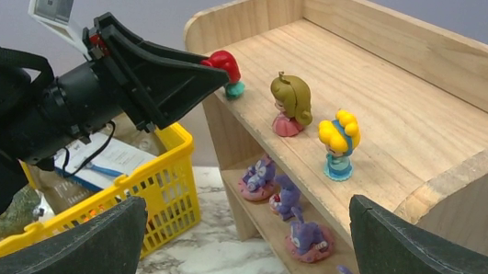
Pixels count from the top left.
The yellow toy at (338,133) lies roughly 5.4 inches from the fingertips.
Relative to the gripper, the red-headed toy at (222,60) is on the left.
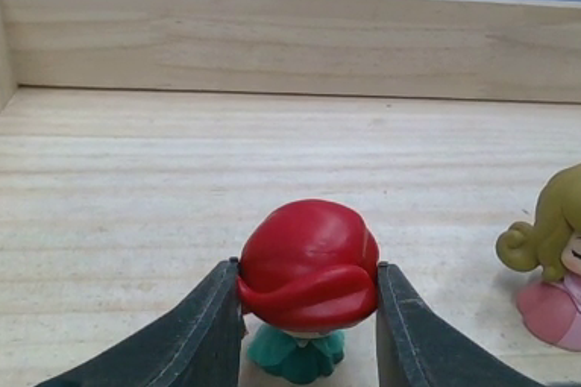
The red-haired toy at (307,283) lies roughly 0.7 inches from the fingertips.
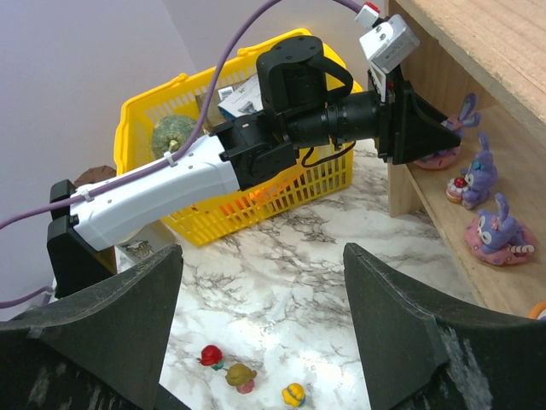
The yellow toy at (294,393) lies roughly 16.3 inches from the fingertips.
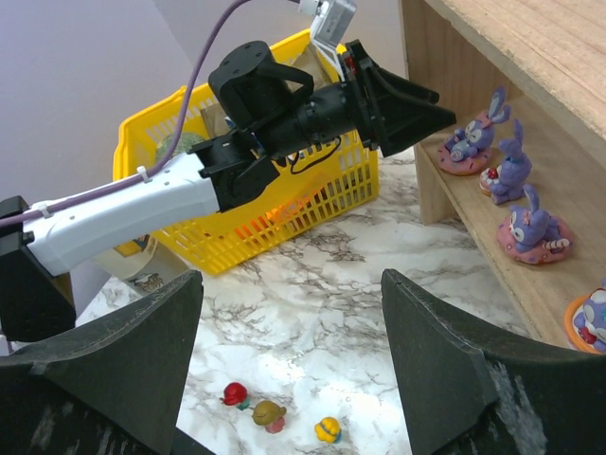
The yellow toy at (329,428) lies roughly 16.1 inches from the fingertips.
